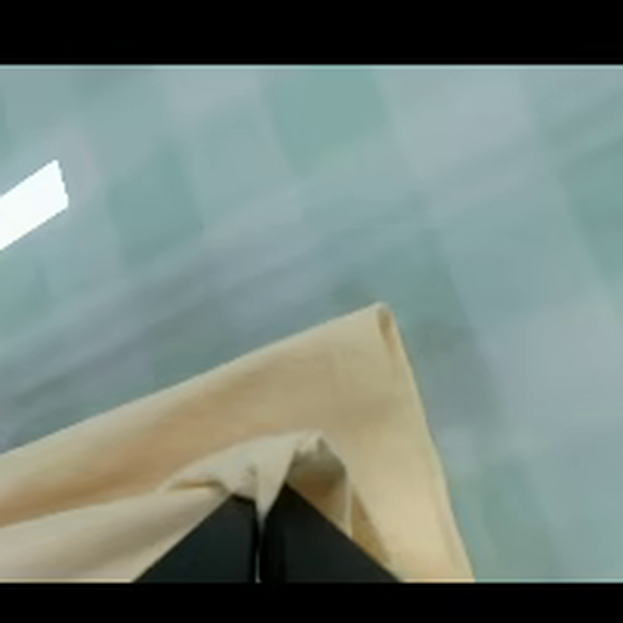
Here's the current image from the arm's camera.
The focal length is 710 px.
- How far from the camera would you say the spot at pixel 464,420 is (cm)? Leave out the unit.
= 22.1
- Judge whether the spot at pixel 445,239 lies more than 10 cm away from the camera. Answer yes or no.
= Yes
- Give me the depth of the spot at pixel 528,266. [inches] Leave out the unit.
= 8.8
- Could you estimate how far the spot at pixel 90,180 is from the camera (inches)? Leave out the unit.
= 11.9
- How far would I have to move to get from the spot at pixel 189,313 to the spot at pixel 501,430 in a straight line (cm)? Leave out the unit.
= 12.1
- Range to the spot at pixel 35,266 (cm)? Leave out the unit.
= 30.6
